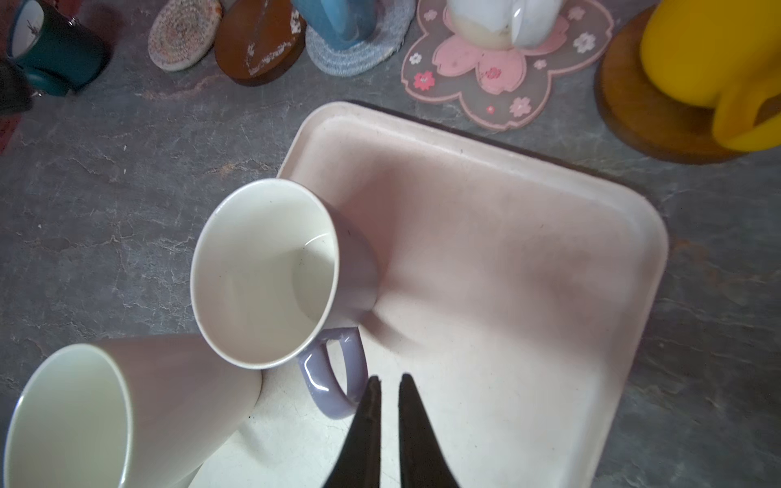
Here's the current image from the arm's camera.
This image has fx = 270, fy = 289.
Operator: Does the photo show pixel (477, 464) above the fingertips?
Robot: No
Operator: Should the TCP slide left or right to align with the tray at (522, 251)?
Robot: right
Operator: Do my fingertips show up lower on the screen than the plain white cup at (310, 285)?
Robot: Yes
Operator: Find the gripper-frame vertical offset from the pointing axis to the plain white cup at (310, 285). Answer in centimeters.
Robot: 4.2 down
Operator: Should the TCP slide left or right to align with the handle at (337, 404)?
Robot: left
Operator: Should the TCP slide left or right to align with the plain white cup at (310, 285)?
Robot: left
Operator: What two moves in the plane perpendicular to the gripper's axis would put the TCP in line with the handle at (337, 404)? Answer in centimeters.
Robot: 2.4 left; 3.8 down
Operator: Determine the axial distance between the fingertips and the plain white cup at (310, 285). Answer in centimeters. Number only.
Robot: 11.9
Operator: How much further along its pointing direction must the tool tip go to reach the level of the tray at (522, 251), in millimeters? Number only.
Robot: 102
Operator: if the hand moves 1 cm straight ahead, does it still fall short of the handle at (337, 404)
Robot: Yes
